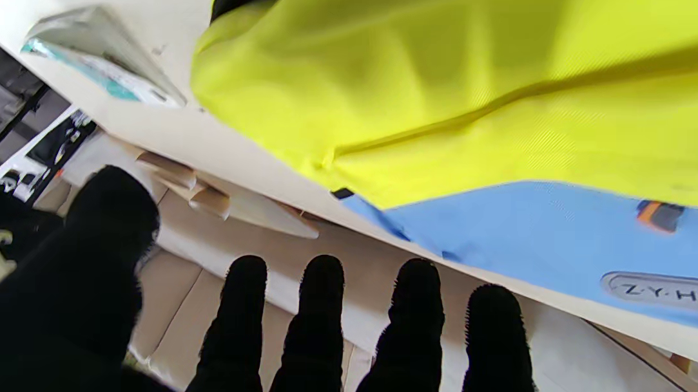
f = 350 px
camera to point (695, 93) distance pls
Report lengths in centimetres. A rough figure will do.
Estimated at 12 centimeters.
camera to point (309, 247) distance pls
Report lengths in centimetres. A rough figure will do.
Estimated at 65 centimeters.
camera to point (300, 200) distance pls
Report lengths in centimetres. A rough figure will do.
Estimated at 58 centimeters.
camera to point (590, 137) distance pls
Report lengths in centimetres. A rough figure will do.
Estimated at 16 centimeters.
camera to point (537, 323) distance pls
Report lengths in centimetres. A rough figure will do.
Estimated at 52 centimeters.
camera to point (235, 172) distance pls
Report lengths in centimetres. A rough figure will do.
Estimated at 63 centimeters.
